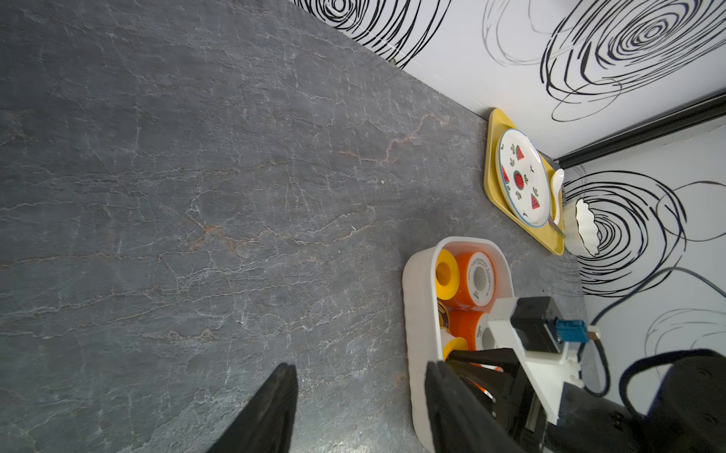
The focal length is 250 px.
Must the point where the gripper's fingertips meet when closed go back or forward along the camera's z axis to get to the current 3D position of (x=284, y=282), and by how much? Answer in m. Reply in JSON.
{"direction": "forward", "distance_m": 0.156}

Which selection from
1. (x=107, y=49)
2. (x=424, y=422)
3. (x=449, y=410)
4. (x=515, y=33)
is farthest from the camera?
(x=515, y=33)

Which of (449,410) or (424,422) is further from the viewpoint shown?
(424,422)

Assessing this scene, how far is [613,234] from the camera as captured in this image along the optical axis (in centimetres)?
66.4

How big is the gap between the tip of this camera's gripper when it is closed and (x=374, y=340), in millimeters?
213

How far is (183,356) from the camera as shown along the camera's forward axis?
200mm

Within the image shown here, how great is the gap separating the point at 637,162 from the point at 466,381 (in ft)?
2.488

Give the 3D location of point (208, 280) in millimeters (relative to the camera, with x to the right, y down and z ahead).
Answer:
(-131, 41, 218)

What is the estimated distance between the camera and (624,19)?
1.290ft

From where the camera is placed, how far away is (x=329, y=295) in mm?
275

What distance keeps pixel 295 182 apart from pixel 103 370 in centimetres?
20.4

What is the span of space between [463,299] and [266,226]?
10.20 inches

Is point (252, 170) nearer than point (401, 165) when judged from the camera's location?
Yes

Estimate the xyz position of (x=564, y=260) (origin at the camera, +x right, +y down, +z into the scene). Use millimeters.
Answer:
(506, 73, 628)

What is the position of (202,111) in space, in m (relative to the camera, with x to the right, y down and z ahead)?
(-0.150, -0.105, 0.241)

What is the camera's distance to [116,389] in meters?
0.177

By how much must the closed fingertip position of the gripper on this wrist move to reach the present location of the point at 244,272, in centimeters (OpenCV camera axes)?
(-10.7, -1.3, 13.9)

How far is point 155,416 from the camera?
0.606ft

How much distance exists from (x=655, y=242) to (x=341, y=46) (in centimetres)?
81.6

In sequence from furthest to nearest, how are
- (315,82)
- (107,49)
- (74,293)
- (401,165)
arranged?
(401,165) > (315,82) > (107,49) > (74,293)

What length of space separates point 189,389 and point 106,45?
0.891 feet

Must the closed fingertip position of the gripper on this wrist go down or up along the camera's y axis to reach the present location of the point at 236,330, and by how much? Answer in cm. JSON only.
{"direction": "down", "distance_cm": 3.3}

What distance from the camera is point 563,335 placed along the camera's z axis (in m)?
0.188

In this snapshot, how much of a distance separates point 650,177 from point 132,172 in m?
0.989

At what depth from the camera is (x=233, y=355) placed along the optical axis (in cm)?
21.8

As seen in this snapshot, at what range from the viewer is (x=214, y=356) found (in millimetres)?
210

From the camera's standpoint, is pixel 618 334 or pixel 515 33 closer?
pixel 515 33
